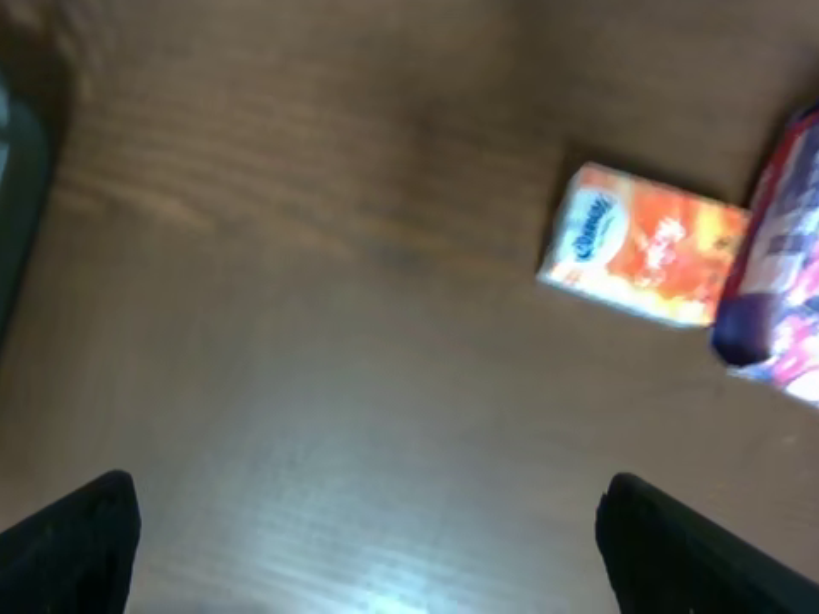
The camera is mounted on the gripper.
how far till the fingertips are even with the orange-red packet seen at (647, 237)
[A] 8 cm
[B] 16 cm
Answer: [B] 16 cm
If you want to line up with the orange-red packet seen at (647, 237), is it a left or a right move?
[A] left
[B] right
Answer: [B] right
